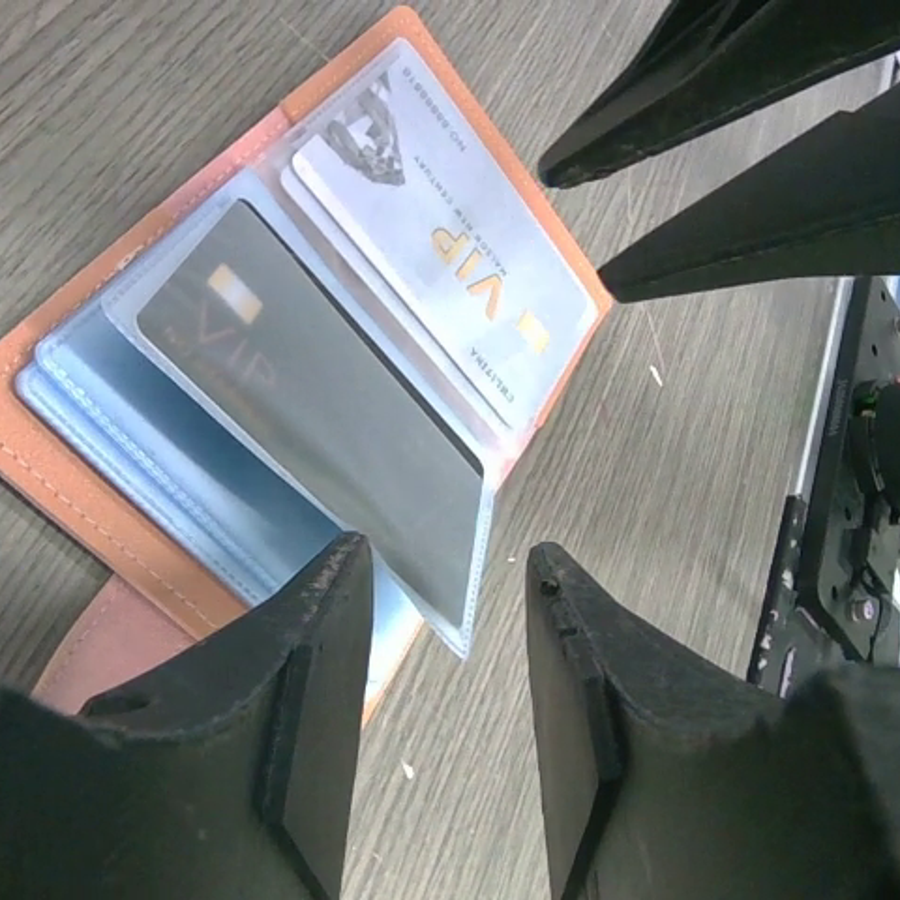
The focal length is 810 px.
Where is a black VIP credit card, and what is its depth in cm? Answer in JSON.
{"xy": [240, 319], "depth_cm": 15.1}
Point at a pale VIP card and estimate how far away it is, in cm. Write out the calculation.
Pixel: (396, 167)
Endpoints: (341, 96), (565, 366)
Span in the image = sqrt((565 - 341)^2 + (366 - 96)^2) = 351 px
Real span ≈ 9.1 cm
Depth = focal length * real span / span in the image = 810 * 9.1 / 351 = 21.0 cm
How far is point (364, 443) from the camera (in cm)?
16.8
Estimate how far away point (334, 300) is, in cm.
17.7
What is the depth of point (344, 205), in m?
0.185
